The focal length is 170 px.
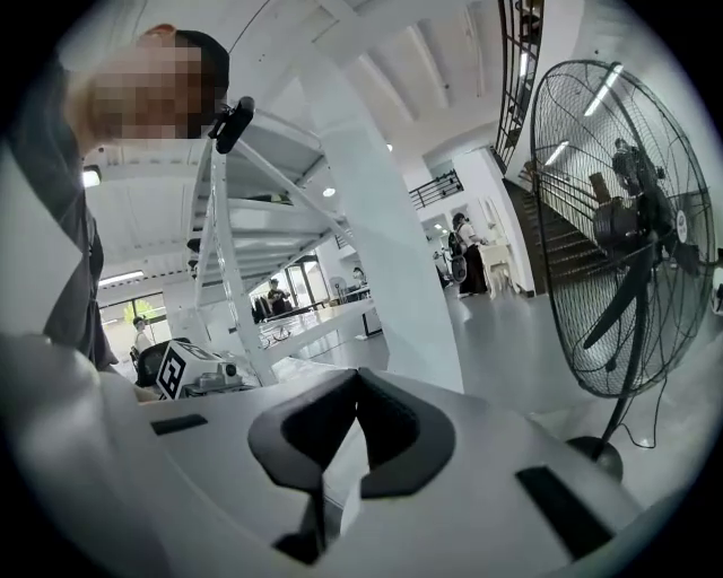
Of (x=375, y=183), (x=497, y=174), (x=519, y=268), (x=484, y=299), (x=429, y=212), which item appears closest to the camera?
(x=375, y=183)

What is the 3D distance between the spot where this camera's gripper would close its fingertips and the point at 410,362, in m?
0.586

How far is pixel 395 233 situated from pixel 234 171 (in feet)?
2.748

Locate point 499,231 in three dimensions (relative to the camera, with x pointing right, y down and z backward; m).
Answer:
(2.110, -0.836, -2.126)

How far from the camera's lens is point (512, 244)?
1811 millimetres

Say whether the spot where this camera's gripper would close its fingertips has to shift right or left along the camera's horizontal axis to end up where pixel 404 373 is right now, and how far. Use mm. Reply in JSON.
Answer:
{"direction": "right", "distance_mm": 177}

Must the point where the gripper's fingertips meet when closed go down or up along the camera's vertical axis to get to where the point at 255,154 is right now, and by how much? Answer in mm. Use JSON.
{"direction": "up", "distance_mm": 467}

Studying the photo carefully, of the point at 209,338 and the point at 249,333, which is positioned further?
the point at 209,338

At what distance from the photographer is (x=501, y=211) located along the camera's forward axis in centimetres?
183.2

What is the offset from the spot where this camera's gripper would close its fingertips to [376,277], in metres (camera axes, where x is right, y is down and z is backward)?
(0.060, -0.087, -0.514)

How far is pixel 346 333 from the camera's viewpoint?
3.218 metres

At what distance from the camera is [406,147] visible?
14.917 feet

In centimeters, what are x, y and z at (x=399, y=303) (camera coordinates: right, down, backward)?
(13.3, 6.0, -59.8)

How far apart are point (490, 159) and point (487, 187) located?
1.626 ft

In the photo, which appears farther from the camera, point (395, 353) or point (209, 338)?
point (209, 338)

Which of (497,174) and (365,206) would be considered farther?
(497,174)

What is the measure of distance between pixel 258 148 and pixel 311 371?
4.600ft

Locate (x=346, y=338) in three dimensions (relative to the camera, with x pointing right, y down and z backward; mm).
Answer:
(-282, 916, -2930)

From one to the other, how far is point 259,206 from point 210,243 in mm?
222

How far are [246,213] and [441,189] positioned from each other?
5.982 metres

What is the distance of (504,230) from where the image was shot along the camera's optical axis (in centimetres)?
196.5

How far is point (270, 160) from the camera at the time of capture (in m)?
0.695

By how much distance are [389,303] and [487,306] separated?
236.3cm

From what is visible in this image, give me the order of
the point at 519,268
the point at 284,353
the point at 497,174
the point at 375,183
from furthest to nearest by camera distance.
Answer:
1. the point at 519,268
2. the point at 497,174
3. the point at 375,183
4. the point at 284,353

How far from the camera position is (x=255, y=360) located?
0.316 metres

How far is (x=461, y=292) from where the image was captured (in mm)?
3034

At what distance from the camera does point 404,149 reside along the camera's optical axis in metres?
4.617
